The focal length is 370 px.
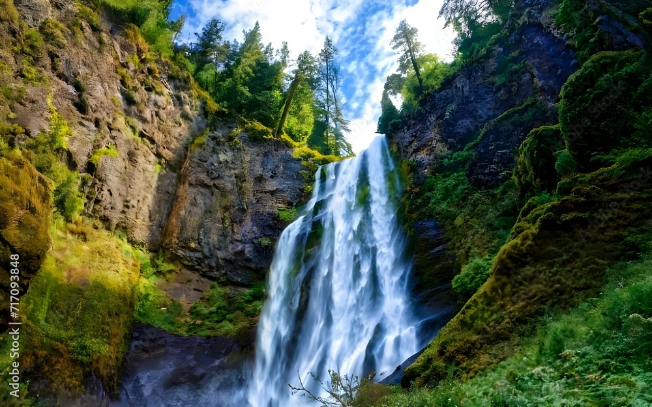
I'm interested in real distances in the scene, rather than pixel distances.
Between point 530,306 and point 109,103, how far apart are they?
15.8 meters

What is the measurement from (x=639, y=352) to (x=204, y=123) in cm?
1971

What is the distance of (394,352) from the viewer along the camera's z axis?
9344 mm

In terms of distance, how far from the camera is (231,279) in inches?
635

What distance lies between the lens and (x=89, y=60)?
14.3 meters

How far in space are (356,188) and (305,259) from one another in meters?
4.49

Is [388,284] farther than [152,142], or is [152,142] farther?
[152,142]

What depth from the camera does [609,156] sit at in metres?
6.80

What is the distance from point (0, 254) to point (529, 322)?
10.3 metres

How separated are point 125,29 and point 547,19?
18.0 m

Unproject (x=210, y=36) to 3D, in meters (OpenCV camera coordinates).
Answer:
(-8.25, -11.94, 26.36)

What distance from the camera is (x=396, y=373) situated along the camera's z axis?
23.7 feet

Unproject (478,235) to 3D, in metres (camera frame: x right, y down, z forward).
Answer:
(4.34, 0.91, 10.55)

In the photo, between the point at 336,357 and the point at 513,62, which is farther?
the point at 513,62

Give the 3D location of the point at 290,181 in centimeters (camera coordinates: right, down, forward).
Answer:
(-193, -120, 2009)

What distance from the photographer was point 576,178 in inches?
273

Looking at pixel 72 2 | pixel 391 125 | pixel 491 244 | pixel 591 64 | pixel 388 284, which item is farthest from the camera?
pixel 391 125

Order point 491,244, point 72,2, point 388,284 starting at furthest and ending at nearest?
point 72,2
point 388,284
point 491,244

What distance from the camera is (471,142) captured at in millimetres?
14805

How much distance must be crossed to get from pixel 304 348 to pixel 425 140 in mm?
10554

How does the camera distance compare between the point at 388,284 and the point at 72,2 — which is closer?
the point at 388,284

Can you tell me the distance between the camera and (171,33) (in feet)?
69.2

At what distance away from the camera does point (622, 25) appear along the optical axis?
7.98 m
